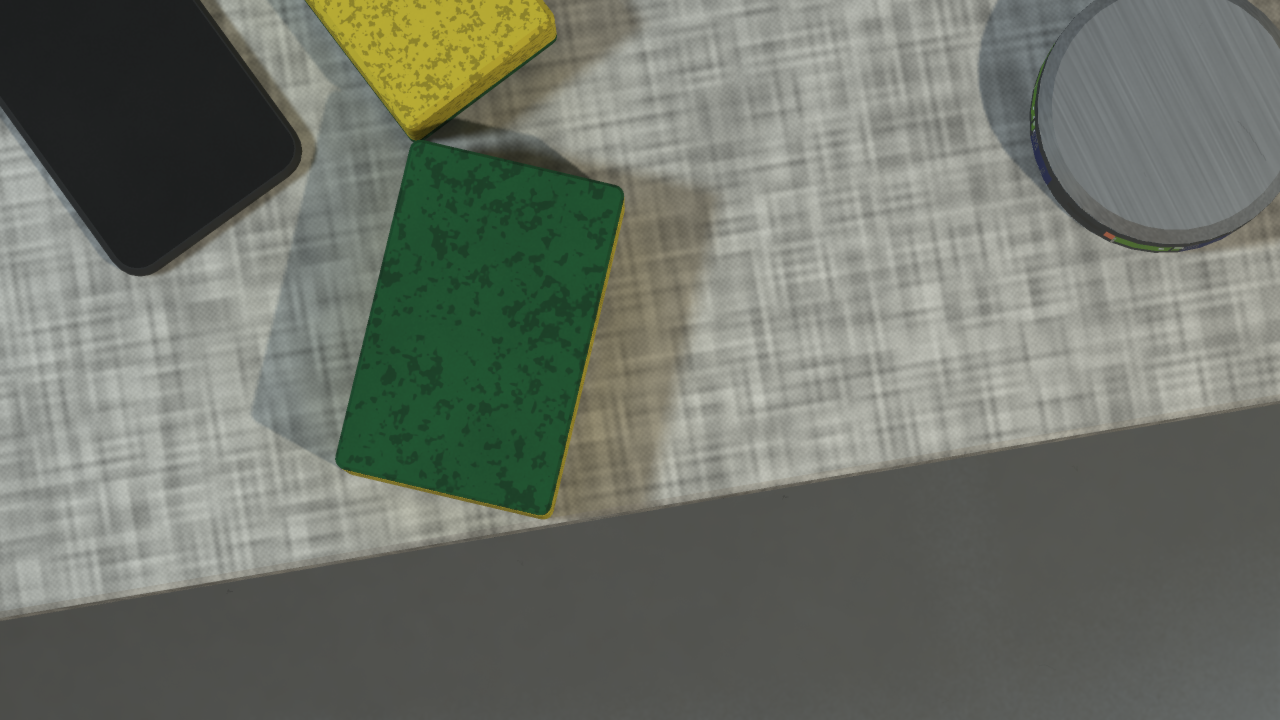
The distance from the camera to point <406, 283> comes out to 4.0 feet.
From where the picture was taken, the sponge located at <481, 329> is about 4.0 feet away.
Point <75, 81> has a depth from the camera of 4.1 feet.
The 3D distance between point <406, 283> and the can located at <1161, 120> comes to 0.8 feet.
The 3D distance between the sponge located at <481, 329> and point <313, 194> comes to 0.3 feet.
Looking through the camera, point <313, 194> is about 4.2 feet away.
Along the camera's viewing axis, the can located at <1161, 120> is 4.1 feet out.
